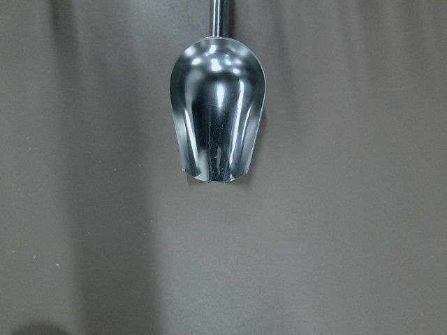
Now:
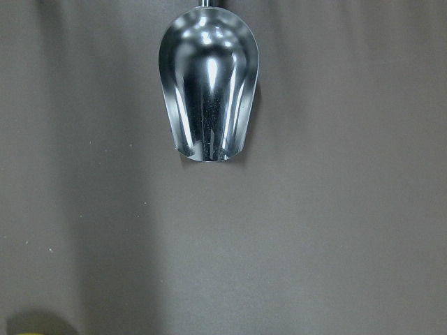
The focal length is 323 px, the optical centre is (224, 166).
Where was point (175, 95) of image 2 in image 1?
[184, 118]
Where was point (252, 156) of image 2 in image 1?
[256, 177]
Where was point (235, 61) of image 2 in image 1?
[242, 86]
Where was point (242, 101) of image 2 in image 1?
[248, 125]
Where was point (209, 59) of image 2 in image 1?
[217, 84]
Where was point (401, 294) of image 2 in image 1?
[400, 314]
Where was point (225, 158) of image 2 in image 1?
[231, 178]
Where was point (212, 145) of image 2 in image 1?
[218, 166]
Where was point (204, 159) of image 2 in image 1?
[210, 179]
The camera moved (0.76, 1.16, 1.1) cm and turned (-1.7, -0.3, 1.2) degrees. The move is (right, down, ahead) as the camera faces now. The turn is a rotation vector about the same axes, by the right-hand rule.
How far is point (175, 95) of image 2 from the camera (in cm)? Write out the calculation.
Match in image 1: (184, 118)
Lens distortion: small
Without the rotation = (184, 118) rotated by (1.7, 0.3, -1.2) degrees = (184, 109)
Shift in y = 109 - 95 = 14 px
Pixels from centre = 109 - 166 = -57 px
Depth = (focal length * move down - pixels from centre * move ahead) / shift = (323 * 1.16 - (-57) * 1.1) / 14 = (374.68 - (-62.7)) / 14 = 437.38 / 14 = 31.2 cm
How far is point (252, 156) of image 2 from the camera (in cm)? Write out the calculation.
Match in image 1: (256, 177)
Lens distortion: small
Without the rotation = (256, 177) rotated by (1.7, 0.3, -1.2) degrees = (258, 167)
Shift in y = 167 - 156 = 11 px
Pixels from centre = 167 - 166 = 1 px
Depth = (focal length * move down - pixels from centre * move ahead) / shift = (323 * 1.16 - 1 * 1.1) / 11 = (374.68 - 1.1) / 11 = 373.58 / 11 = 34.0 cm
